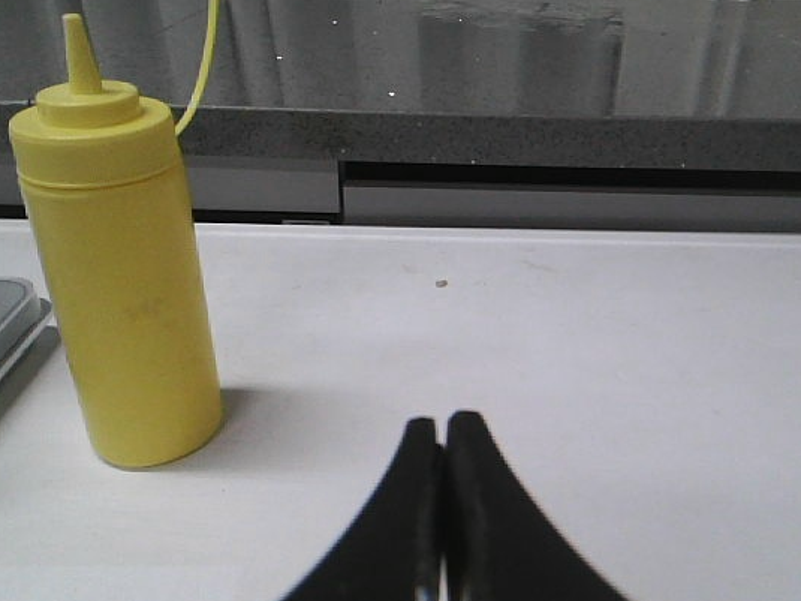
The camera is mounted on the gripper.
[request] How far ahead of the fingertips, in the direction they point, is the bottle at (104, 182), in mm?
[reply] approximately 180 millimeters
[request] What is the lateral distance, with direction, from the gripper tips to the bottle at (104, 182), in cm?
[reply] 13.5 centimeters left
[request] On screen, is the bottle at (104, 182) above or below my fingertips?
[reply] above
